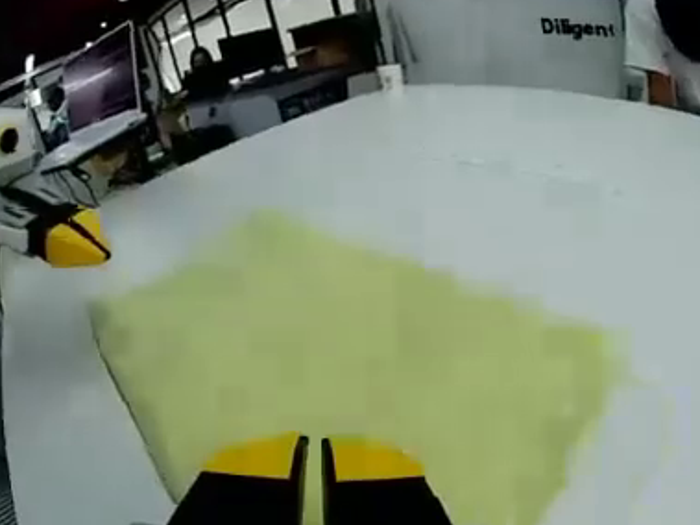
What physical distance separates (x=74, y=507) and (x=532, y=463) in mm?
242

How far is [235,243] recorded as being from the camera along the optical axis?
377 mm

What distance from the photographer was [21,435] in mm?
188

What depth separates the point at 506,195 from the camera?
1.210 ft

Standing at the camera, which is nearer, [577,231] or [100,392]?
[100,392]

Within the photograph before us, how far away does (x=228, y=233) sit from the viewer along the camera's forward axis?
0.40 metres

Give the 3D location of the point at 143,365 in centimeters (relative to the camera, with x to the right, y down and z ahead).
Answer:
(-14.5, 7.4, 24.3)

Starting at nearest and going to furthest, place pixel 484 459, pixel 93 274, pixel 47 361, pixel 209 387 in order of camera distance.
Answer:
pixel 484 459
pixel 209 387
pixel 47 361
pixel 93 274

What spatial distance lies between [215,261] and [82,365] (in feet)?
0.51

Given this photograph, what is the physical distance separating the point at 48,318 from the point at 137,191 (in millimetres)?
373

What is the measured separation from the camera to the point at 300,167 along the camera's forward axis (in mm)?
536

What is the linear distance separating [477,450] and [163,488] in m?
0.16

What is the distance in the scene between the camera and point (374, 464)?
0.301 feet

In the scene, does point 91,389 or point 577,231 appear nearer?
point 91,389

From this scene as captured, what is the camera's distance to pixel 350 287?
0.29 metres

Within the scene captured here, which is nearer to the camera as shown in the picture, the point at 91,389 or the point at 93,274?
the point at 91,389

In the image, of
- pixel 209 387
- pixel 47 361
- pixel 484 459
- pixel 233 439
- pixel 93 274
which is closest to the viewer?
pixel 484 459

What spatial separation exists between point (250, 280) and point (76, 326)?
0.586ft

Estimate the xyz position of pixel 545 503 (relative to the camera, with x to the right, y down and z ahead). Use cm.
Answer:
(9.0, 10.5, 13.3)

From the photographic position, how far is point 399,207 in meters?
0.38

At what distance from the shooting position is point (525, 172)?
1.335 ft

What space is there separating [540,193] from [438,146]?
18.9cm

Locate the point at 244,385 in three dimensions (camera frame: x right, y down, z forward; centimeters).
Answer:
(-6.2, 7.4, 22.0)
